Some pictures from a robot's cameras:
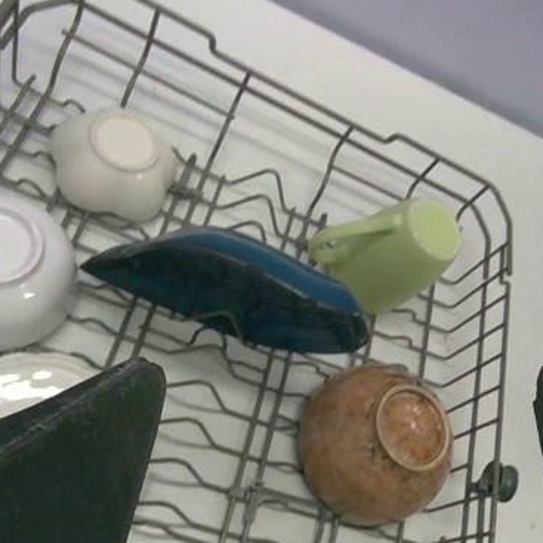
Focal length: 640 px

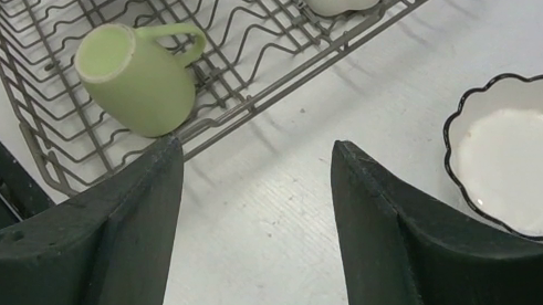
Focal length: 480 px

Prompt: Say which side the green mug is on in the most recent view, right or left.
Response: left

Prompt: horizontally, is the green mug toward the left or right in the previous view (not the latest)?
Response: right

